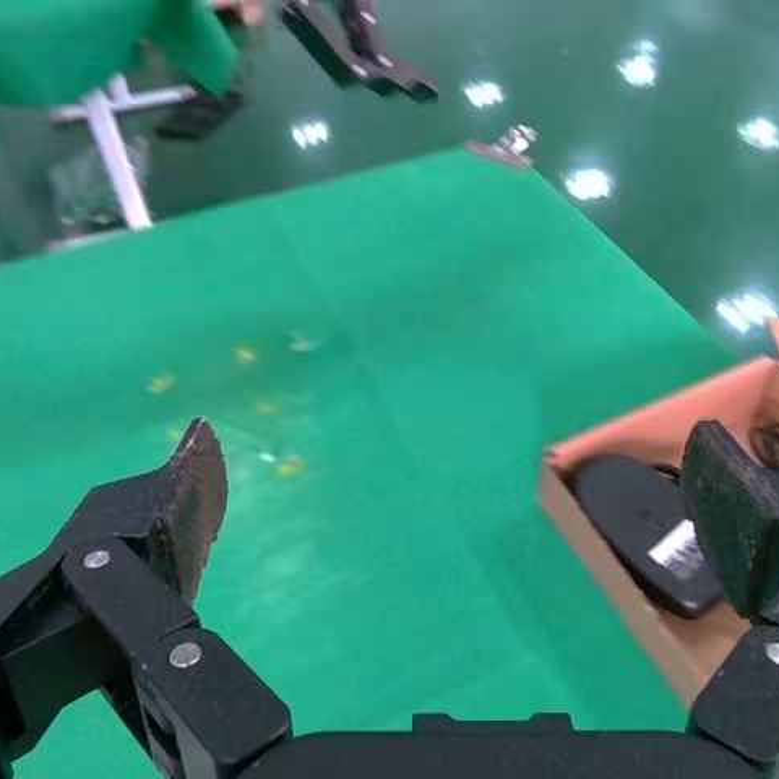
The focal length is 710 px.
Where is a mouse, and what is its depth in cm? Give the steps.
Location: (646, 520)
Edge pixels: (603, 456), (710, 606)
Span in pixels = sqrt((710 - 603)^2 + (606 - 456)^2) = 184 px
Physical span ≈ 9.9 cm
Depth = focal length * physical span / span in pixels = 710 * 9.9 / 184 = 38.2 cm
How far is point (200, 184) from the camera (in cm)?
205.3
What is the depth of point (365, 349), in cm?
55.2
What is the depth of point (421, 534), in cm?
43.5
